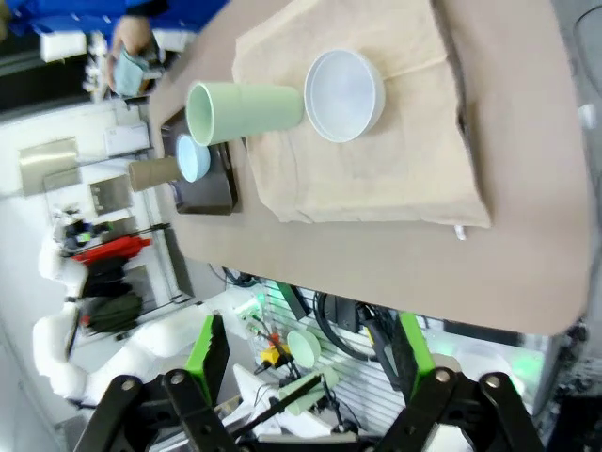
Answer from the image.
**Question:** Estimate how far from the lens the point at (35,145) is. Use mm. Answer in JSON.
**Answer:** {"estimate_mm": 3296}

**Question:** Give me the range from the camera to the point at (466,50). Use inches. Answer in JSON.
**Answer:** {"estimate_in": 11.7}

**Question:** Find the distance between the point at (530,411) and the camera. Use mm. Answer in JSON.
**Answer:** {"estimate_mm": 462}

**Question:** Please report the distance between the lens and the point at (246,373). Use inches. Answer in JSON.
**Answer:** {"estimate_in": 50.8}

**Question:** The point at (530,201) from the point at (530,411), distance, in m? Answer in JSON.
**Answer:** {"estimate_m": 0.427}

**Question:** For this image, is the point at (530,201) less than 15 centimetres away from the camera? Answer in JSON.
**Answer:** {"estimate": false}

